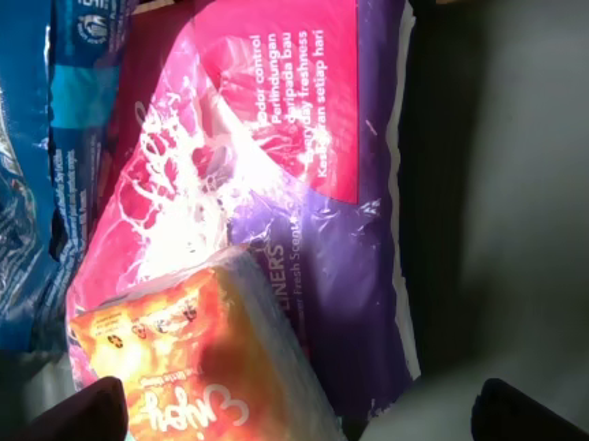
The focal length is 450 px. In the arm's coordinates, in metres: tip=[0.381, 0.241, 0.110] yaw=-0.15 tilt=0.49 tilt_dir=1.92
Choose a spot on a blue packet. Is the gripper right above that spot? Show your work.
Blue packet: pixel (28, 53)
Where the gripper would land: (322, 361)
Offset right in the image ≈ -0.069 m
Offset up in the image ≈ 0.080 m
Image right, in the arm's axes = (cos(yaw), sin(yaw)) = (cos(-0.15), sin(-0.15)) = (0.989, -0.149)
Image up, in the arm's axes = (-sin(yaw), cos(yaw)) = (0.149, 0.989)
Move = offset right * image right + offset up * image up = -0.069 * (0.989, -0.149) + 0.080 * (0.149, 0.989) = (-0.056, 0.089) m
Target = tip + move = (0.381, 0.241) + (-0.056, 0.089) = (0.325, 0.330) m
Distance to move = sqrt((-0.056)^2 + 0.089^2) = 0.105 m
Lined up (within 0.02 m)? 0.105 >= 0.02, so no
